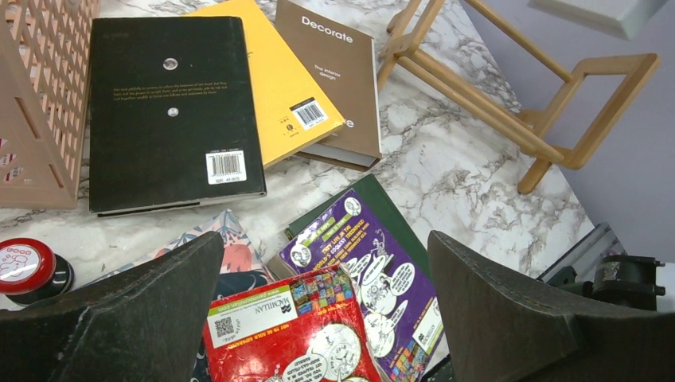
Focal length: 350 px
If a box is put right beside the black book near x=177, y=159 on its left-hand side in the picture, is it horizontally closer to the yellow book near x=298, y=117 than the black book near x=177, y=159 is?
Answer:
no
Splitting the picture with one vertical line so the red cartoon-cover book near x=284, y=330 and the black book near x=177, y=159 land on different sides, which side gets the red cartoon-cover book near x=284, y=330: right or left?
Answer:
right
